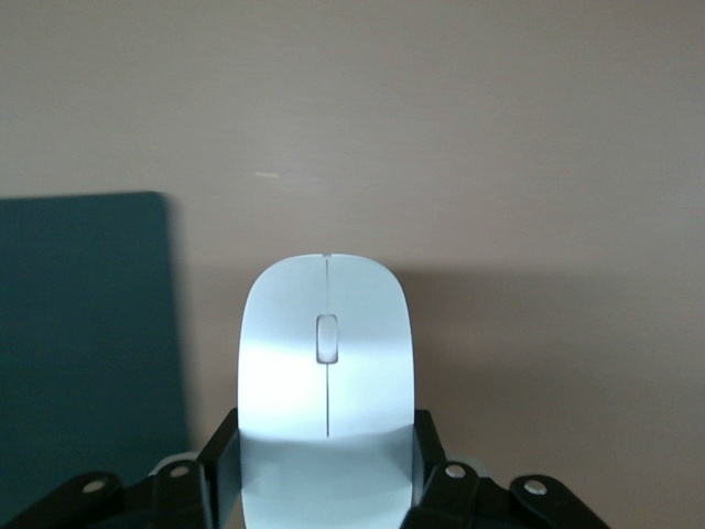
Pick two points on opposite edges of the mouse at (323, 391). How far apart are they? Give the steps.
Real span: about 5.7 cm
Edge pixels: (238, 391), (413, 391)
Span in the image = 413 - 238 = 175 px
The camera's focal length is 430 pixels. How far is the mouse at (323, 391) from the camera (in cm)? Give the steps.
Depth = focal length * real span / span in the image = 430 * 5.7 / 175 = 14.0 cm
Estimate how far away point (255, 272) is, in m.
0.243
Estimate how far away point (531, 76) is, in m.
0.230
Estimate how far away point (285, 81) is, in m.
0.231
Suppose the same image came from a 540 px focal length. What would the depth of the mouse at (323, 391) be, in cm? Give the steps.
Depth = focal length * real span / span in the image = 540 * 5.7 / 175 = 17.6 cm
